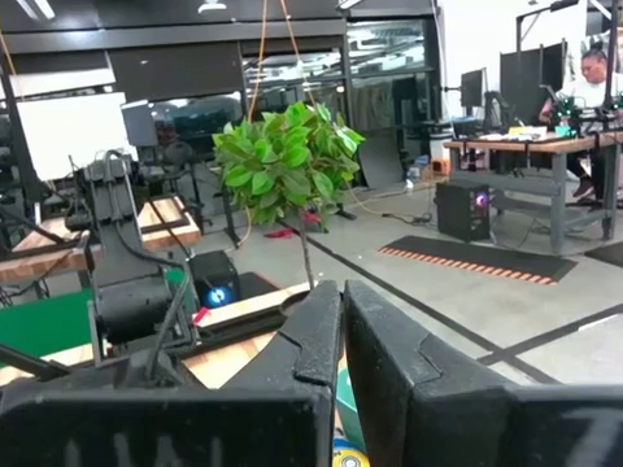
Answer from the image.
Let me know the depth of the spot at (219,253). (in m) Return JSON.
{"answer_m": 2.37}

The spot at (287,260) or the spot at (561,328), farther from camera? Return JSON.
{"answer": "spot at (287,260)"}

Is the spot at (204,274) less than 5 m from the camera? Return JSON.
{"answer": true}

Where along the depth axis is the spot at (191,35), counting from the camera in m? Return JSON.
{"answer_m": 4.14}

